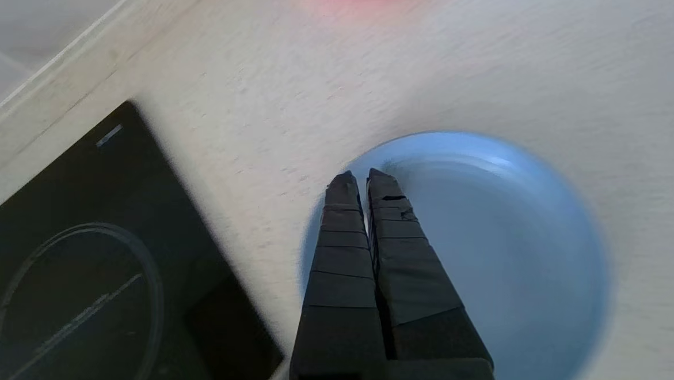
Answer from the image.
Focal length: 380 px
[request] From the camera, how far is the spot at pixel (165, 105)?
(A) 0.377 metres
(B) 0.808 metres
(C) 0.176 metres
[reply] (A)
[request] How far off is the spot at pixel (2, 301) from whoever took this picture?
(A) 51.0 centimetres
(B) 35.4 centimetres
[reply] (B)
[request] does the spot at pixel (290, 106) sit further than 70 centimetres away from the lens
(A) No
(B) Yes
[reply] (A)
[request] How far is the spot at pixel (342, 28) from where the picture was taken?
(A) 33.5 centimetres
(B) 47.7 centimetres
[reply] (A)
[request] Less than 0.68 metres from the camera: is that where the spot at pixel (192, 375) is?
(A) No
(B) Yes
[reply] (B)
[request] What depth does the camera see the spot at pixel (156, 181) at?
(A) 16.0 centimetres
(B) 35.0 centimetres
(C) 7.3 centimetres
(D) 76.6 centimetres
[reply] (B)
